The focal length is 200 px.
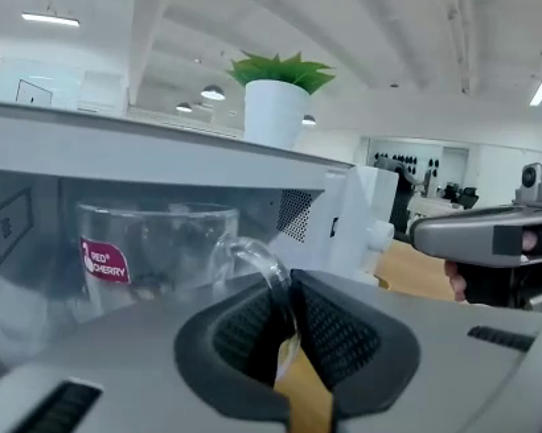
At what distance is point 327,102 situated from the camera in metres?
5.685

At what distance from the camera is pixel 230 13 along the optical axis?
101.60 inches

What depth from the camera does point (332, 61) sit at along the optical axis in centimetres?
390.8

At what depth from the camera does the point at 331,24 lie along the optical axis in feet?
8.378

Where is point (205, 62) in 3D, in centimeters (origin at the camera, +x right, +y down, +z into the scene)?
(-189.5, -407.4, 431.3)

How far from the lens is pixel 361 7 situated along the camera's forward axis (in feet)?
6.290

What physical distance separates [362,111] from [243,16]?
4.552 meters

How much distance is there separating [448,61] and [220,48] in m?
5.364

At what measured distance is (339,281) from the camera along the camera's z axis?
0.321 ft

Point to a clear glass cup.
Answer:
(148, 252)

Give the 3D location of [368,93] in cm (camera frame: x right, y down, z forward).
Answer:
(312.9, -389.4, 515.1)

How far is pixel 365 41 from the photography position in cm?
282.6

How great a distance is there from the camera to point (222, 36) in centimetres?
325.5

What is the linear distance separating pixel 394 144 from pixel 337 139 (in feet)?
7.268

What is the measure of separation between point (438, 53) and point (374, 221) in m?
5.076

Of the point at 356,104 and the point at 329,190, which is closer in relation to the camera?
the point at 329,190

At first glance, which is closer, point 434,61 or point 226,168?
point 226,168

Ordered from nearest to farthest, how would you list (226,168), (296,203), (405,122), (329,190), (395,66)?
(226,168)
(329,190)
(296,203)
(395,66)
(405,122)
